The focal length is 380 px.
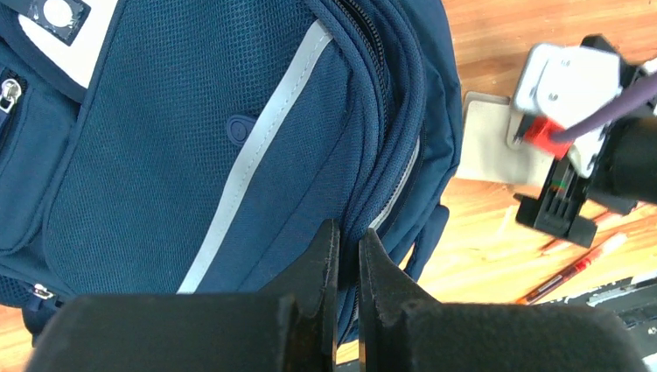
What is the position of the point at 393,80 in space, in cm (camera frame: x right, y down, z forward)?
(2.4, -3.8, 13.5)

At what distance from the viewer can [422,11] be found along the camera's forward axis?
0.728ft

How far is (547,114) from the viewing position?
0.20 metres

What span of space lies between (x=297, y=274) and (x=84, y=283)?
0.770ft

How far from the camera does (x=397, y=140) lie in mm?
129

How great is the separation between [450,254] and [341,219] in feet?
0.92

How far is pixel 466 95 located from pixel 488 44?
0.05 metres

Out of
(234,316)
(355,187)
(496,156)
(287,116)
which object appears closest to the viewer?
(234,316)

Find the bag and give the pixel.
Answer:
(192, 118)

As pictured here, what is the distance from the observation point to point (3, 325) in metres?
0.35

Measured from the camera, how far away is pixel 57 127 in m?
0.27

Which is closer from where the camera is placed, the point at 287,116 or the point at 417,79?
the point at 417,79

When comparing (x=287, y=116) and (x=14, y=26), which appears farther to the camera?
(x=14, y=26)

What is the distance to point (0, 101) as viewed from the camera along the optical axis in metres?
0.26

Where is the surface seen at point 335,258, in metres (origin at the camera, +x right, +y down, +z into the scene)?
(0.002, 0.021, 0.110)

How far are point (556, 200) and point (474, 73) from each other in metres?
0.15

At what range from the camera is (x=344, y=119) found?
0.14 meters

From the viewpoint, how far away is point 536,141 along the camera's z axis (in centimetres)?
19.7
